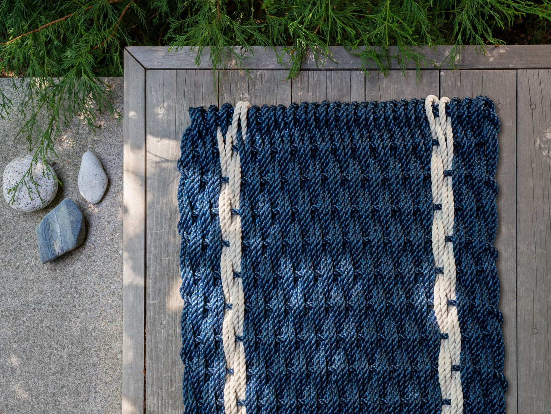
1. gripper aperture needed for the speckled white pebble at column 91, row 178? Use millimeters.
58 mm
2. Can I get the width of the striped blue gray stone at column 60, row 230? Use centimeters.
9.1 cm
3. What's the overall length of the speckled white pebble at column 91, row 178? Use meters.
0.109 m
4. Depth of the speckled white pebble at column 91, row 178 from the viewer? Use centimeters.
96.8 cm
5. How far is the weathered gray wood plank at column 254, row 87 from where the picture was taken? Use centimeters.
84.9 cm
